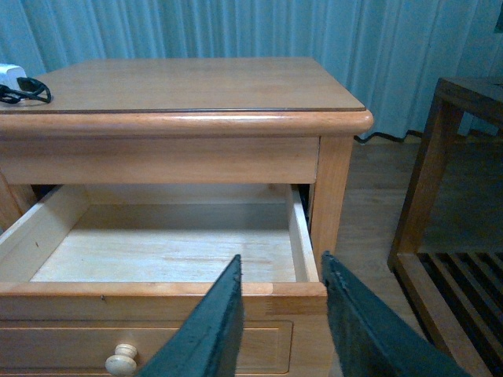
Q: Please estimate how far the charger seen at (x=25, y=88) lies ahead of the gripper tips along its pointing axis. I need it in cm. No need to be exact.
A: Roughly 28 cm
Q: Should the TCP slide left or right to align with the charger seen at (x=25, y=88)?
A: Left
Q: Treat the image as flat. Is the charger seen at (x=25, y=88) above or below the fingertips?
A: Above
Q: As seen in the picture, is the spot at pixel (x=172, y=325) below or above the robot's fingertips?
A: Below
